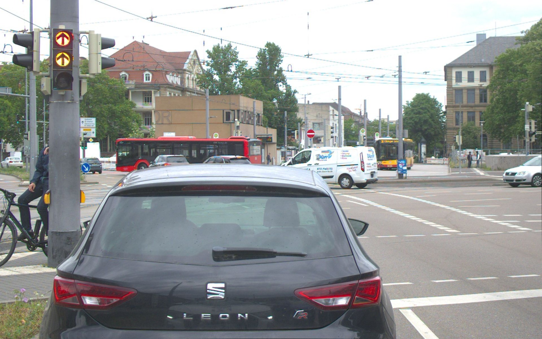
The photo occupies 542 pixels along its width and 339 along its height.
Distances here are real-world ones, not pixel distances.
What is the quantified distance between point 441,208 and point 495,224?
5.26m

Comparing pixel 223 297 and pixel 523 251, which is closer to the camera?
pixel 223 297

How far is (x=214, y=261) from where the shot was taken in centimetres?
431

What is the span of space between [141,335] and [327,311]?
818 mm

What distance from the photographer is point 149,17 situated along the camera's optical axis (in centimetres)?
2723

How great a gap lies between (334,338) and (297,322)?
0.65ft

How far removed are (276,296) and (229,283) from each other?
30 centimetres

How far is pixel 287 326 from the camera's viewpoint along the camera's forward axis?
4.19 meters

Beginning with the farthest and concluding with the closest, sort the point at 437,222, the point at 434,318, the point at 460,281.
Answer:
the point at 437,222
the point at 460,281
the point at 434,318

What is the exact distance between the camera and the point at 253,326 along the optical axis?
418cm

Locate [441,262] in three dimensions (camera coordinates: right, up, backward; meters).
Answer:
(2.59, -1.43, -14.51)

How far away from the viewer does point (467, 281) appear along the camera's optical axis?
12.1 m

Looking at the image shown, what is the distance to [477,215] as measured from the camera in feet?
84.5

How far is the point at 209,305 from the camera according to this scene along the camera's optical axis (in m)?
4.13

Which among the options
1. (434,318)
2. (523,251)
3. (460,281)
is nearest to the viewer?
(434,318)

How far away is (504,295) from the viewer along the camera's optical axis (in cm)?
1091

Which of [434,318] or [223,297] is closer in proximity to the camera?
[223,297]

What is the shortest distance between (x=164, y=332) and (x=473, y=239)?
15.3 m

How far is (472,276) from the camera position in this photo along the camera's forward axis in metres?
12.8

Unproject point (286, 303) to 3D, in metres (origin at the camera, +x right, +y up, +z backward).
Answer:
(0.07, -0.59, -4.19)

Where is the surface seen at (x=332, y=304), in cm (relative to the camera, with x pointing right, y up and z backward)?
(28, -61, -425)

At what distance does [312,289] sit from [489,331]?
4.83 metres

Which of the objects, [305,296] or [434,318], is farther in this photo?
[434,318]
